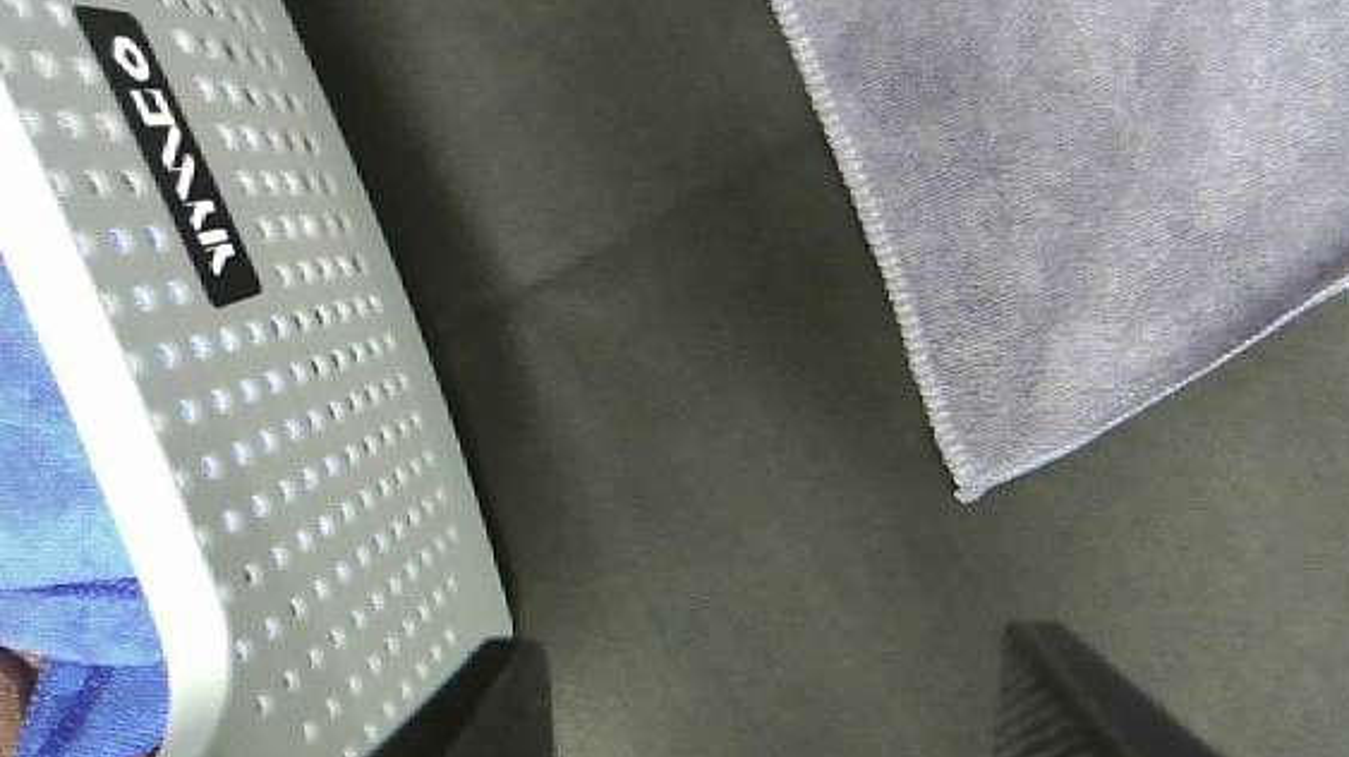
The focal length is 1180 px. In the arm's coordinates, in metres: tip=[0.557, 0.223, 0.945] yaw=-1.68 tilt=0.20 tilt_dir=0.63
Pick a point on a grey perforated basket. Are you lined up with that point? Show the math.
Grey perforated basket: pixel (269, 432)
Spot straight below the gripper: (850, 356)
Gap right in the picture ≈ -0.108 m
Gap up in the picture ≈ -0.001 m
Picture right, in the arm's axes = (cos(yaw), sin(yaw)) = (cos(-1.68), sin(-1.68)) = (-0.109, -0.994)
Picture up, in the arm's axes = (-sin(yaw), cos(yaw)) = (0.994, -0.109)
Move = gap right × picture right + gap up × picture up = -0.108 × (-0.109, -0.994) + (-0.001) × (0.994, -0.109) = (0.011, 0.107) m
Target = tip + move = (0.557, 0.223) + (0.011, 0.107) = (0.568, 0.330) m
Distance to move = √(0.011² + 0.107²) = 0.108 m
Lined up (within 0.02 m)? 0.108 ≥ 0.02, so no
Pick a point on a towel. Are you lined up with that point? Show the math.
Towel: pixel (1136, 116)
Spot straight below the gripper: (850, 356)
Gap right in the picture ≈ 0.072 m
Gap up in the picture ≈ 0.066 m
Picture right, in the arm's axes = (cos(yaw), sin(yaw)) = (cos(-1.68), sin(-1.68)) = (-0.109, -0.994)
Picture up, in the arm's axes = (-sin(yaw), cos(yaw)) = (0.994, -0.109)
Move = gap right × picture right + gap up × picture up = 0.072 × (-0.109, -0.994) + 0.066 × (0.994, -0.109) = (0.058, -0.079) m
Target = tip + move = (0.557, 0.223) + (0.058, -0.079) = (0.615, 0.144) m
Distance to move = √(0.058² + (-0.079)²) = 0.098 m
Lined up (within 0.02 m)? 0.098 ≥ 0.02, so no
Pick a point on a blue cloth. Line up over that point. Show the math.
Blue cloth: pixel (73, 600)
Spot straight below the gripper: (850, 356)
Gap right in the picture ≈ -0.192 m
Gap up in the picture ≈ -0.061 m
Picture right, in the arm's axes = (cos(yaw), sin(yaw)) = (cos(-1.68), sin(-1.68)) = (-0.109, -0.994)
Picture up, in the arm's axes = (-sin(yaw), cos(yaw)) = (0.994, -0.109)
Move = gap right × picture right + gap up × picture up = -0.192 × (-0.109, -0.994) + (-0.061) × (0.994, -0.109) = (-0.040, 0.197) m
Target = tip + move = (0.557, 0.223) + (-0.040, 0.197) = (0.517, 0.420) m
Distance to move = √((-0.040)² + 0.197²) = 0.201 m
Lined up before the move (within 0.02 m)? 0.201 ≥ 0.02, so no
